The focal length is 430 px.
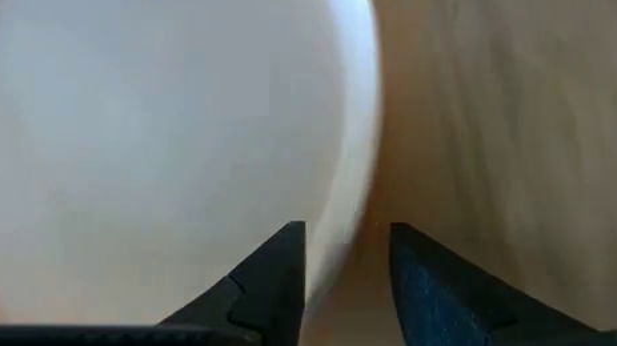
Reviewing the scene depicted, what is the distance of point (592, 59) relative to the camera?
10.3 centimetres

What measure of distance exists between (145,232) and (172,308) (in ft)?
0.08

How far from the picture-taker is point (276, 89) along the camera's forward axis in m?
0.12

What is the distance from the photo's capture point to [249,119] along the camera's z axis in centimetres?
12.6

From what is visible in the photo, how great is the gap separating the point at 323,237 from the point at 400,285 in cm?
2.9

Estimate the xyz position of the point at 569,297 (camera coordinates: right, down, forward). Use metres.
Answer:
(0.063, 0.030, 0.103)

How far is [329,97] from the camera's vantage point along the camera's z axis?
12.0 cm

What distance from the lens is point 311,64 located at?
0.12 m

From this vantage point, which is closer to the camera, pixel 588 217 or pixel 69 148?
pixel 588 217

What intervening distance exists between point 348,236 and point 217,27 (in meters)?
0.07

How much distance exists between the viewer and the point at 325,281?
0.386 ft

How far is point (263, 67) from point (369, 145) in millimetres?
40

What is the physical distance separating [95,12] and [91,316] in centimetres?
10.0

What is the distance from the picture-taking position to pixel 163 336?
0.04 meters

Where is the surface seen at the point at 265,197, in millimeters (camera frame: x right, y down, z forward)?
(-12, 7, 125)

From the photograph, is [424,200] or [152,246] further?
[152,246]

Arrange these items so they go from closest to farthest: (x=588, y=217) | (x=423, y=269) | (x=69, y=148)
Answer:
(x=423, y=269) < (x=588, y=217) < (x=69, y=148)

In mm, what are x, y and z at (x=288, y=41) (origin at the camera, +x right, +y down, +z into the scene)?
(-6, -38, 123)

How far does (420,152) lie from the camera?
0.11m

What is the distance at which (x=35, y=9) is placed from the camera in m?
0.15

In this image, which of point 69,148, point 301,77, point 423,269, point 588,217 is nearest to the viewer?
point 423,269

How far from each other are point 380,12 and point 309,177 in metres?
0.05

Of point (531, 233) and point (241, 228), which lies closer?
point (531, 233)
